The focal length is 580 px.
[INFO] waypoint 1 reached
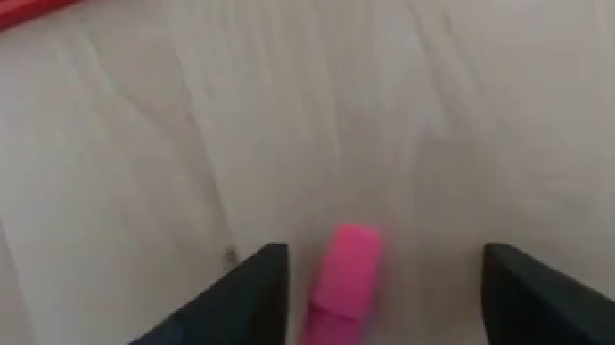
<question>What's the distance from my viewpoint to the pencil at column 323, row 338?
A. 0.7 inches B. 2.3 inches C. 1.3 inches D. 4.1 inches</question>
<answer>D</answer>
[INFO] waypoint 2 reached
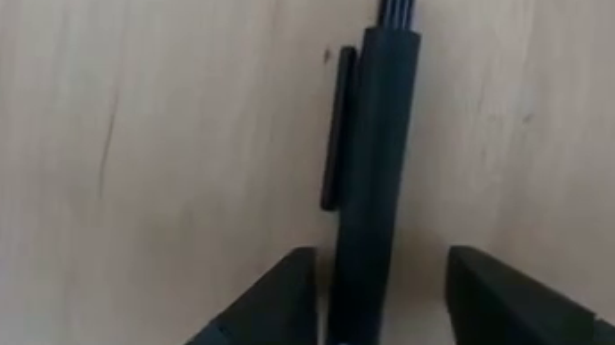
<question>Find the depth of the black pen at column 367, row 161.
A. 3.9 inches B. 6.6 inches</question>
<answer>A</answer>
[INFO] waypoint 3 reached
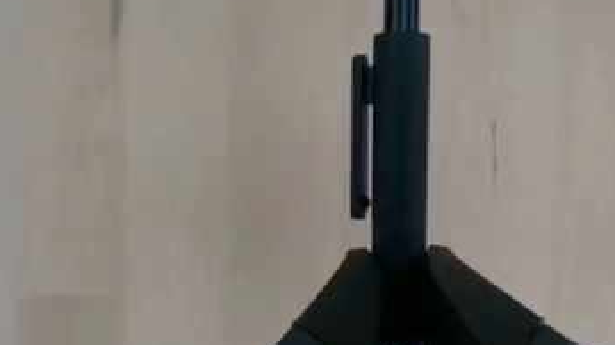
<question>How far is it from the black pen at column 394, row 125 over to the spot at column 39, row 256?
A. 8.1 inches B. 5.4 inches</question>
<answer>A</answer>
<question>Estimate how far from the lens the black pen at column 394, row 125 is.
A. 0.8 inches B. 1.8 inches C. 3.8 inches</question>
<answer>C</answer>
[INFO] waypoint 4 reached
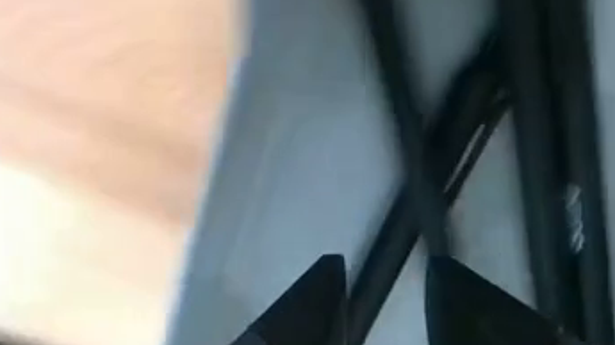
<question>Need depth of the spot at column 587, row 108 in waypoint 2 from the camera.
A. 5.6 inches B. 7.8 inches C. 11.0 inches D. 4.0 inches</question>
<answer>D</answer>
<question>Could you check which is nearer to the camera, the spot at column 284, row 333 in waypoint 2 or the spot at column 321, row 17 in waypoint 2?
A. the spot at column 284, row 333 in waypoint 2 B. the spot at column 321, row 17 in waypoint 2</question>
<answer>A</answer>
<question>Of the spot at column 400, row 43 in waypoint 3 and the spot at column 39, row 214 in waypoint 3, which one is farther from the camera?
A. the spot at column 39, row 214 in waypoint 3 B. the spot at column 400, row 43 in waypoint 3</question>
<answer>A</answer>
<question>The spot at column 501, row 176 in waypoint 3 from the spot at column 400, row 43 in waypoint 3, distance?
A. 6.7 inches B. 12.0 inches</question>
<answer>A</answer>
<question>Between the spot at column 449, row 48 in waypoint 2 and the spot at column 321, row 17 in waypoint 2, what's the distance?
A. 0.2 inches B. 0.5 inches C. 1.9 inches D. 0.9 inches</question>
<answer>D</answer>
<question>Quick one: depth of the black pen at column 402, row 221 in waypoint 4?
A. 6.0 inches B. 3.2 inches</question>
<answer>A</answer>
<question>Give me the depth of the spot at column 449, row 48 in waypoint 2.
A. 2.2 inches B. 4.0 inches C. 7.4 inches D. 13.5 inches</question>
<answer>B</answer>
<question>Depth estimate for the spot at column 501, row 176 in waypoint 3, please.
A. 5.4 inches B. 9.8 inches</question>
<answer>B</answer>
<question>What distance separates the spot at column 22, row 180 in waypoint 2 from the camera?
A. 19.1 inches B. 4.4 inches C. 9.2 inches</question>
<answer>B</answer>
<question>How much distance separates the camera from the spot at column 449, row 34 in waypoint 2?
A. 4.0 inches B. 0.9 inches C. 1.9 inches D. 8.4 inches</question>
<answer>A</answer>
